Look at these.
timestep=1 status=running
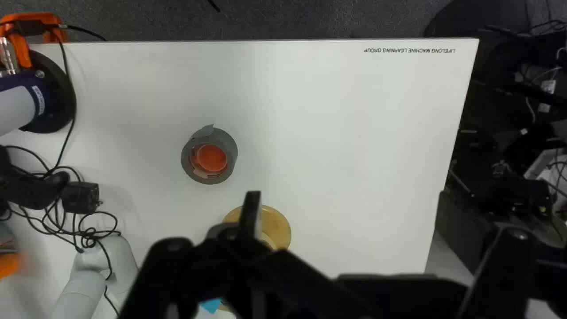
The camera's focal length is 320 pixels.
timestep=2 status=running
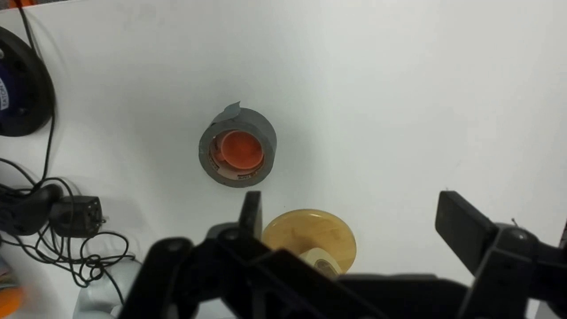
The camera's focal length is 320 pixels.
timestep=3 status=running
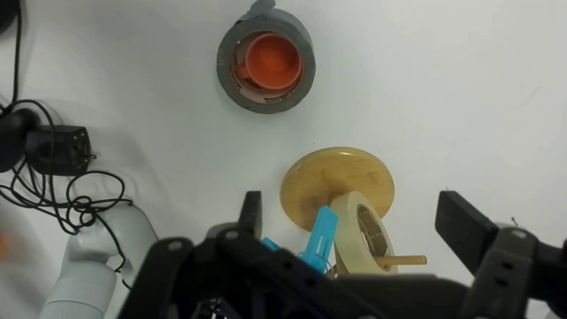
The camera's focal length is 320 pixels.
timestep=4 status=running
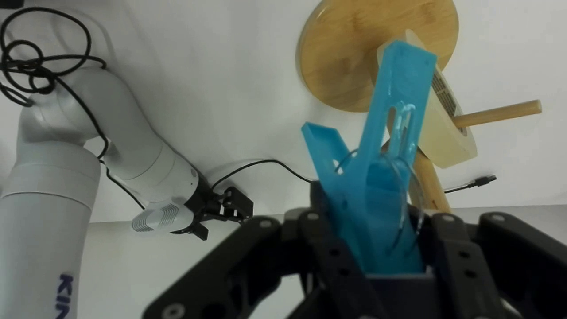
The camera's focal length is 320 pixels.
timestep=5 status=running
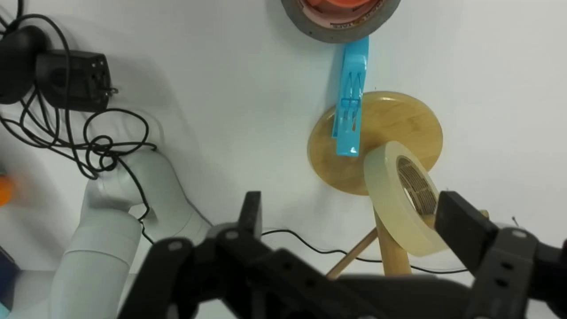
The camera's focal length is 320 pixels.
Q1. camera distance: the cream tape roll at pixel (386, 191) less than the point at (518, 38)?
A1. yes

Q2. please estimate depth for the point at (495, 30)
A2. around 31.7 centimetres

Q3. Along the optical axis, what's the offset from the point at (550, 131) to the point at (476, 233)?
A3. around -25.8 centimetres

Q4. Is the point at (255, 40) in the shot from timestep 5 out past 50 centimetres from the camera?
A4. no

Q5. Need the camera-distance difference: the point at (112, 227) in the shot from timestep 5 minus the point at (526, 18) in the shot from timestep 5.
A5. around 7.1 centimetres

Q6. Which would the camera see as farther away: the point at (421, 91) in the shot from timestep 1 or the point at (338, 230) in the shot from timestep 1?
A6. the point at (338, 230) in the shot from timestep 1

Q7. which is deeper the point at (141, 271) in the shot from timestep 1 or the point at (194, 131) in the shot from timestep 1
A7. the point at (194, 131) in the shot from timestep 1

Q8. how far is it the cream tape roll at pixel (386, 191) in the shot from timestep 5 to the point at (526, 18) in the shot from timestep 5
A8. around 21.7 centimetres

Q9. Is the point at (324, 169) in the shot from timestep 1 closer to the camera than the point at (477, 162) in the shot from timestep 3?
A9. no

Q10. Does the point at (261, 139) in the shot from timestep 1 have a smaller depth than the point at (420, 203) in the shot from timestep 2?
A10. no

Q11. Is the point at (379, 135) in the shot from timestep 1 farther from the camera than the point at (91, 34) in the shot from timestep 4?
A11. yes

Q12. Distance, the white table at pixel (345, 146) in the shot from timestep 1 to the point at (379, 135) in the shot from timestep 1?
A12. around 6.9 centimetres

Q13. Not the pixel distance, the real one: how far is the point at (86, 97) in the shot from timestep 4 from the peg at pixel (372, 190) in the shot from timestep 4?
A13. around 31.7 centimetres

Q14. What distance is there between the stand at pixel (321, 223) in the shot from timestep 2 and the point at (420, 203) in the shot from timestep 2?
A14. around 15.8 centimetres

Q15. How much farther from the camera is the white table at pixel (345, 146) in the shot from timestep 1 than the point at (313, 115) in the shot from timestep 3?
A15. 23.9 centimetres

